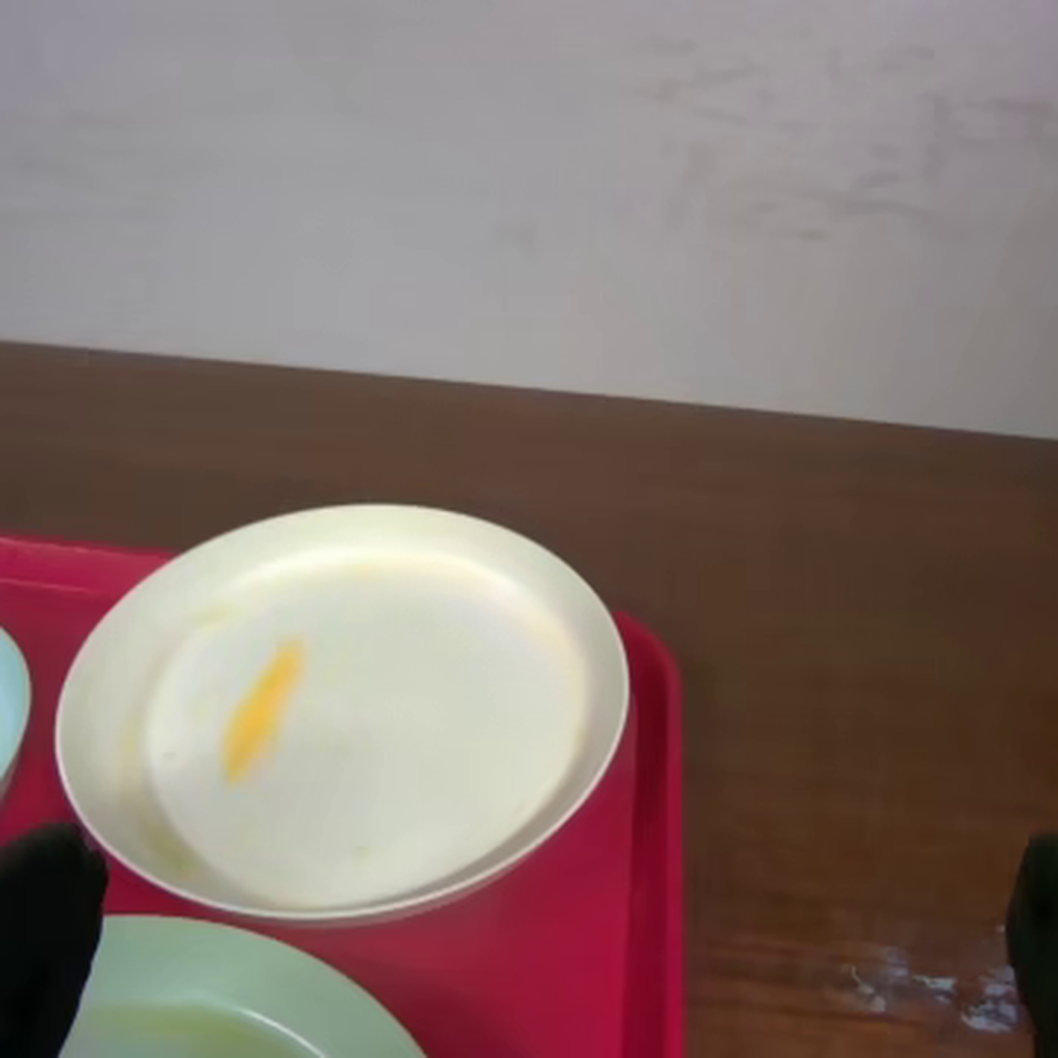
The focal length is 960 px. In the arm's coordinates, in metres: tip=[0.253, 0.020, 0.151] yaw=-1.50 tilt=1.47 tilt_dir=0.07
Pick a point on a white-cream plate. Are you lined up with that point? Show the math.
White-cream plate: pixel (357, 706)
Going straight down, the gripper lands: below the image
Offset right in the image ≈ -0.063 m
Offset up in the image ≈ 0.192 m
Image right, in the arm's axes = (cos(yaw), sin(yaw)) = (cos(-1.50), sin(-1.50)) = (0.071, -0.997)
Image up, in the arm's axes = (-sin(yaw), cos(yaw)) = (0.997, 0.071)
Move = offset right × image right + offset up × image up = -0.063 × (0.071, -0.997) + 0.192 × (0.997, 0.071) = (0.187, 0.076) m
Goal = tip + move = (0.253, 0.020) + (0.187, 0.076) = (0.440, 0.096) m
Length of the move = √(0.187² + 0.076²) = 0.202 m
Lined up (within 0.02 m)? 0.202 ≥ 0.02, so no
